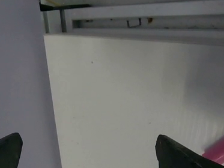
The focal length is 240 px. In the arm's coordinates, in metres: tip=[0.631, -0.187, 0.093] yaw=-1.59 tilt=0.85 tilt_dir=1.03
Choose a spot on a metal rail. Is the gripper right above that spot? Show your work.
Metal rail: at (163, 18)
Spot straight below the gripper: (143, 107)
Gap right in the picture ~ -0.004 m
Gap up in the picture ~ 0.064 m
Picture right, in the arm's axes = (cos(yaw), sin(yaw)) = (cos(-1.59), sin(-1.59)) = (-0.019, -1.000)
Picture up, in the arm's axes = (-sin(yaw), cos(yaw)) = (1.000, -0.019)
Move = gap right * picture right + gap up * picture up = -0.004 * (-0.019, -1.000) + 0.064 * (1.000, -0.019) = (0.064, 0.003) m
New position = tip + move = (0.631, -0.187) + (0.064, 0.003) = (0.695, -0.184) m
Length of the move = sqrt(0.064**2 + 0.003**2) = 0.064 m
Lined up (within 0.02 m)? 0.064 >= 0.02, so no
